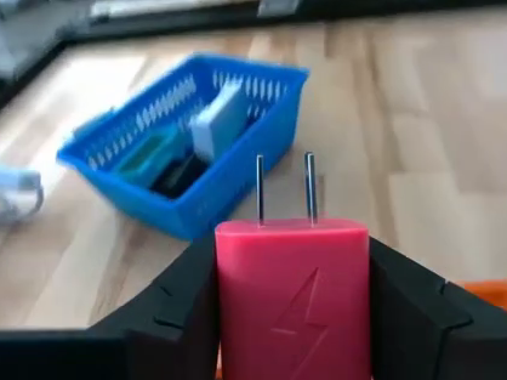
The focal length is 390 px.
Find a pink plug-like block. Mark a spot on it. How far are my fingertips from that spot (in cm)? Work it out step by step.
Where the fingertips would meet: at (291, 247), depth ≈ 11.0 cm
Pink plug-like block: at (292, 260), depth ≈ 6.8 cm
Ahead = object depth - fingertip depth = 6.8 - 11.0 = -4.2 cm
Right of the fingertips ≈ -0.3 cm
Down from the fingertips ≈ -0.5 cm
Total distance = √(ahead² + right² + down²) = √((-4.2)² + (-0.3)² + (-0.5)²) = 4.2 cm
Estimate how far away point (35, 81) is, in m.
0.486
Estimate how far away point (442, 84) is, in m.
0.351
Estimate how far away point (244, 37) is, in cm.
49.1
